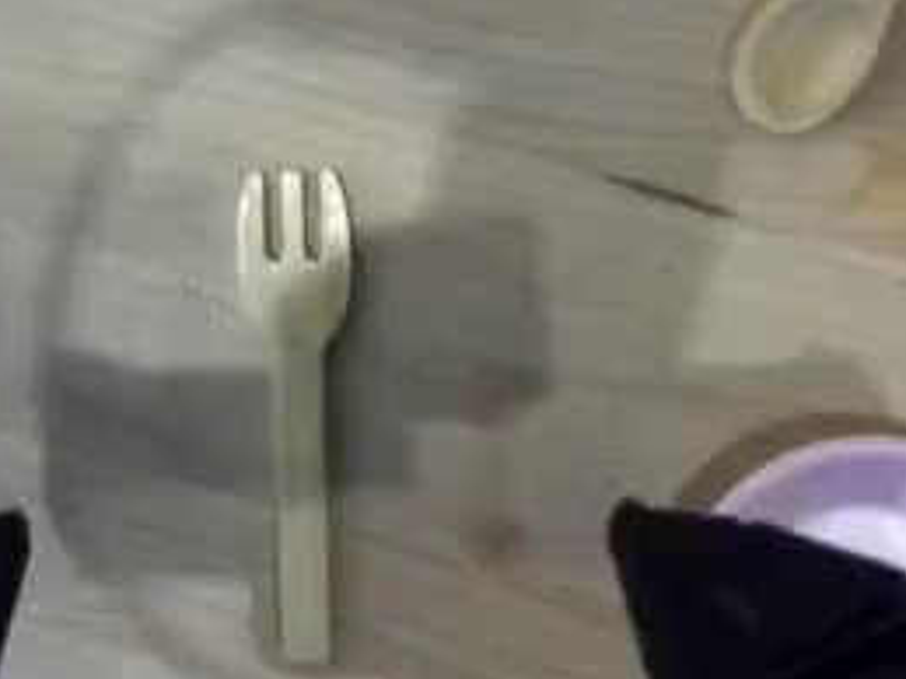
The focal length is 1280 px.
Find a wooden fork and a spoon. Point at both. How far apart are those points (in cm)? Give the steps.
Wooden fork: at (295, 222), depth ≈ 28.1 cm
Spoon: at (806, 47), depth ≈ 26.0 cm
Gap in the image plane ≈ 10.9 cm
Depth gap = 28.1 − 26.0 = 2.1 cm
Total distance = √(gap in the image plane² + depth gap²) = √(10.9² + 2.1²) = 11.1 cm
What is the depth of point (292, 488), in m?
0.294
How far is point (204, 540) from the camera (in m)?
0.300
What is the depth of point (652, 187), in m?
0.273
